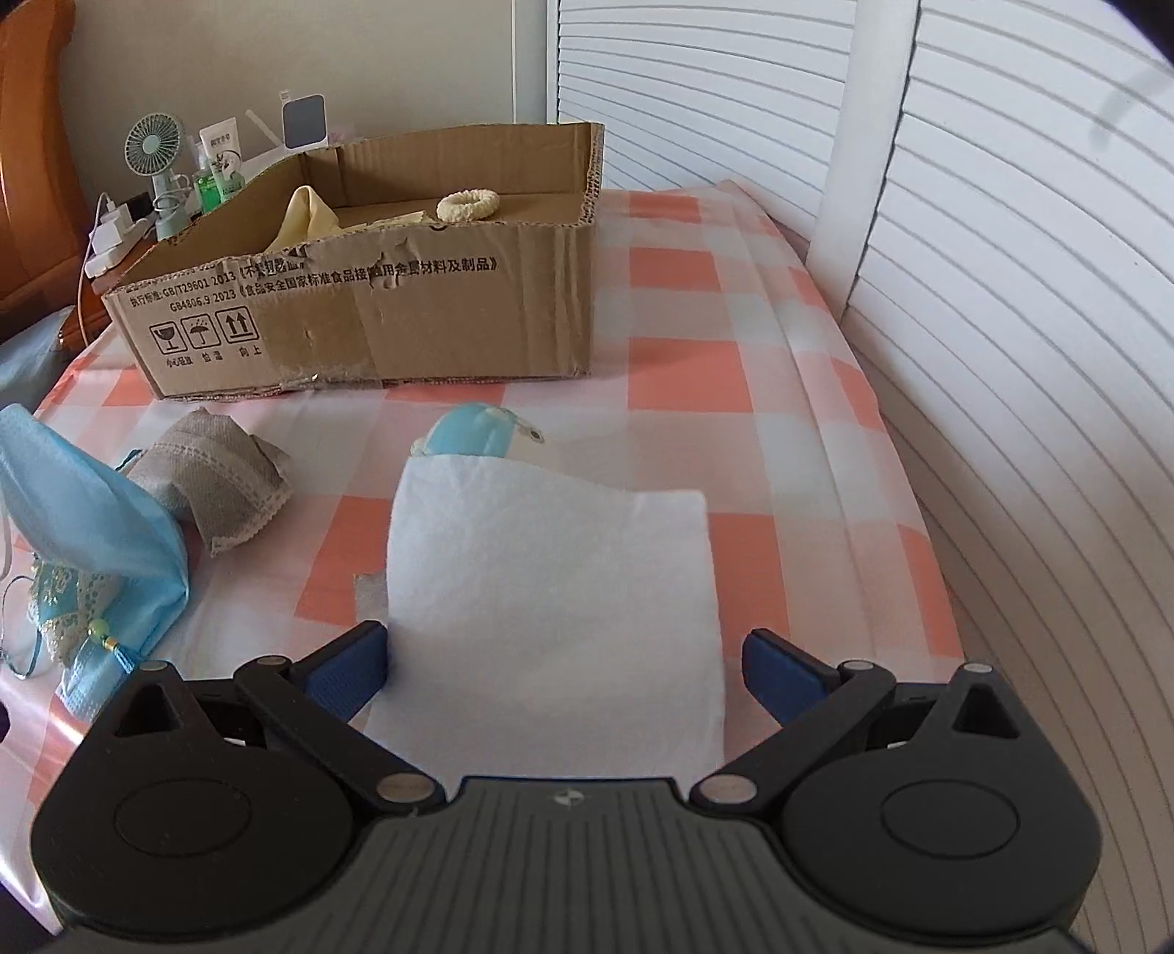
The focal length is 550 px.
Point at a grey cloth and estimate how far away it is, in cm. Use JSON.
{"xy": [219, 476], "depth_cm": 17.9}
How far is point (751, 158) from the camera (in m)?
0.418
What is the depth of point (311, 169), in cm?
36.0
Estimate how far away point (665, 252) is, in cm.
33.2
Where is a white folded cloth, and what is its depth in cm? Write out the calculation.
Pixel: (549, 587)
Opposite edges: (390, 620), (720, 643)
Size in the image = √((720 − 390)² + (643 − 620)²) = 331 px
Real size ≈ 8.1 cm
Distance from the camera = focal length × real size / size in the image = 550 × 8.1 / 331 = 13.5 cm
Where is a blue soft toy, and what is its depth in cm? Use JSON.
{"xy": [473, 434], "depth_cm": 15.6}
